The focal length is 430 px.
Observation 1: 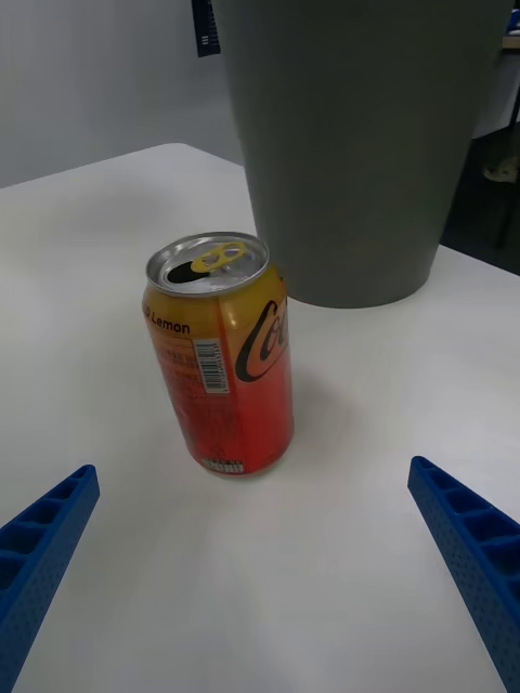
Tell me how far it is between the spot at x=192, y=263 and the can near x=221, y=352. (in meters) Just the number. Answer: 0.042
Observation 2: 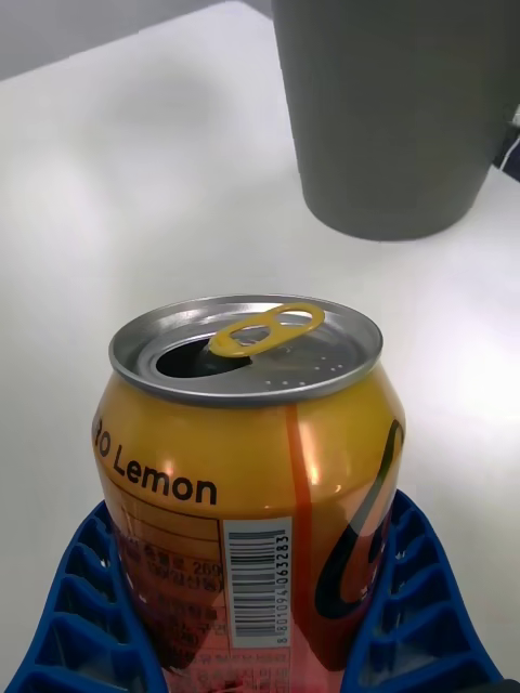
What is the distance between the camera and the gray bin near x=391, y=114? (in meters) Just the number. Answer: 0.266
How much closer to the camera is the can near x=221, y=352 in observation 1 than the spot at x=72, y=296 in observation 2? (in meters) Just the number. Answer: 0.195
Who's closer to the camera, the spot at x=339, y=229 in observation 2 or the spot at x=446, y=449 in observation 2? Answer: spot at x=446, y=449 in observation 2
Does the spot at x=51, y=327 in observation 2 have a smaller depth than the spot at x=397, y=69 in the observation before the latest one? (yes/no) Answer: no
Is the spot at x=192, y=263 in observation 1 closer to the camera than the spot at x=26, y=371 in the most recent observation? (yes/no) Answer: yes
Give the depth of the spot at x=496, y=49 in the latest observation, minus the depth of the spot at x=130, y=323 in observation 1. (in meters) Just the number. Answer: -0.143
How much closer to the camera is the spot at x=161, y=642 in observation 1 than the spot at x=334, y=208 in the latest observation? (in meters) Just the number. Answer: 0.180
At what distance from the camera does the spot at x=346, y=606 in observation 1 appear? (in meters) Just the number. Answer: 0.187
